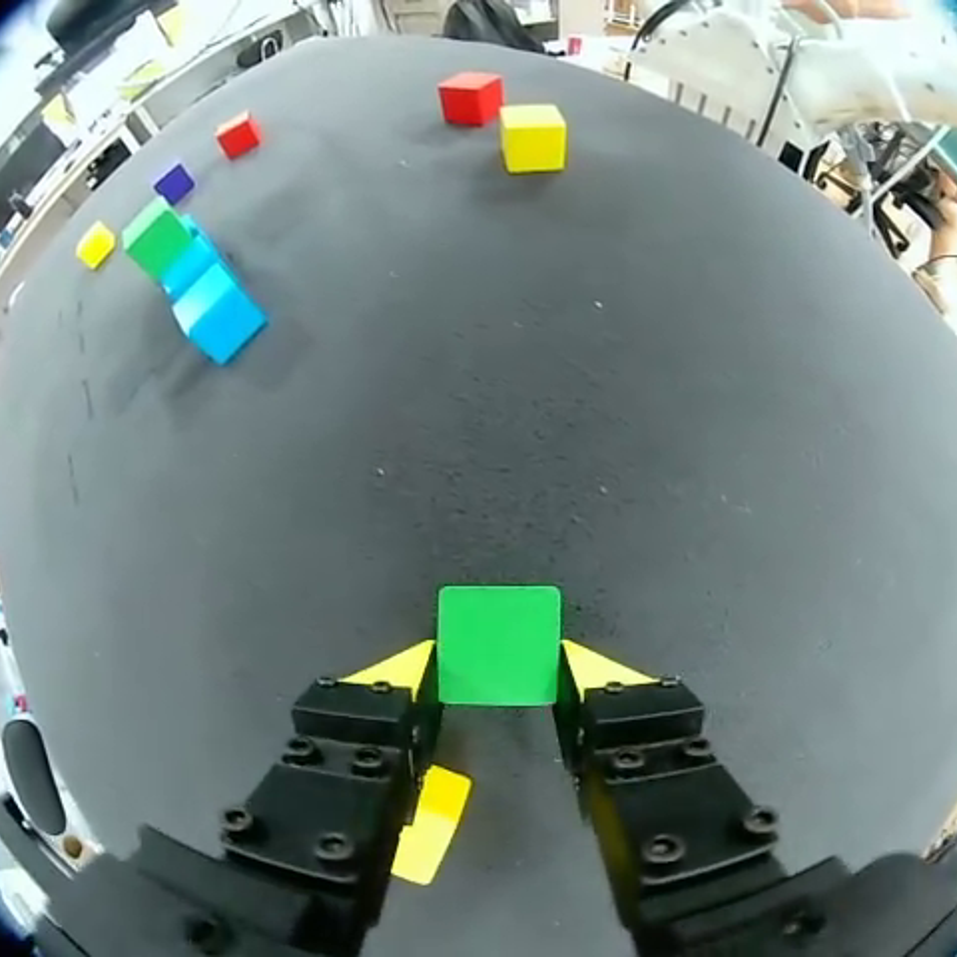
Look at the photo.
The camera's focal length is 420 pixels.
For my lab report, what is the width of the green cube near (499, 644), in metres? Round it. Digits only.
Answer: 0.03
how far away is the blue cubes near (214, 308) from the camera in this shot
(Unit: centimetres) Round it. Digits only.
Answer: 13
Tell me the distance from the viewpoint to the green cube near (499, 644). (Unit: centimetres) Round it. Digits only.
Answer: 9
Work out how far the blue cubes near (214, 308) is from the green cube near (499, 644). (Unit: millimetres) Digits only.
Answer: 167
